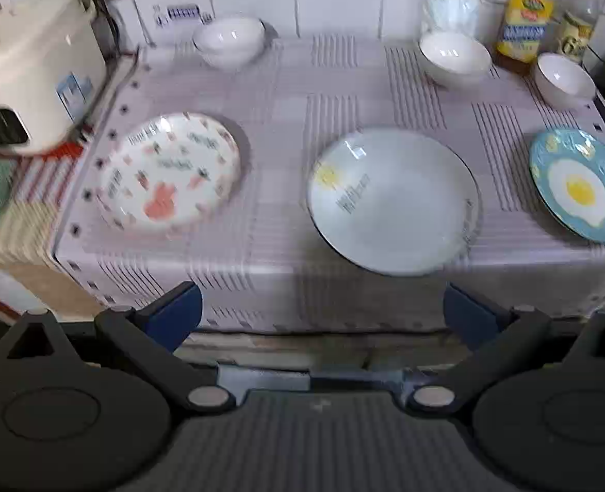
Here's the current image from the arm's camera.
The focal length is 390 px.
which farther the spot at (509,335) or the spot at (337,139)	The spot at (337,139)
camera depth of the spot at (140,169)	49.8cm
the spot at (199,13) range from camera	58.2cm
